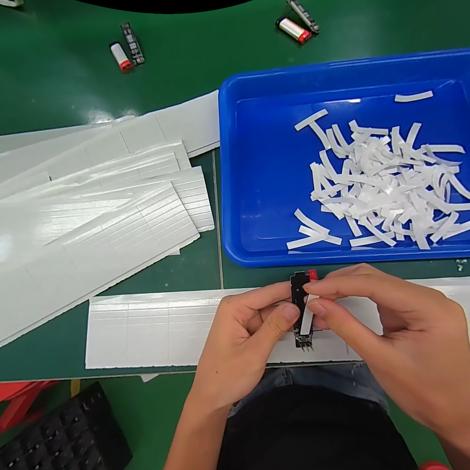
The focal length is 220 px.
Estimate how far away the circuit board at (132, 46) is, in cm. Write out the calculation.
Endpoints: (125, 22), (140, 65)
Actual size ~ 7.1 cm
Size in the image = sqrt((140 - 125)**2 + (65 - 22)**2) = 46 px
Distance from the camera = focal length * actual size / size in the image = 220 * 7.1 / 46 = 34.0 cm
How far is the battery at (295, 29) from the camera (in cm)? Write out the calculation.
Endpoints: (277, 20), (308, 39)
Actual size ~ 5.5 cm
Size in the image = sqrt((308 - 277)**2 + (39 - 20)**2) = 36 px
Distance from the camera = focal length * actual size / size in the image = 220 * 5.5 / 36 = 33.6 cm
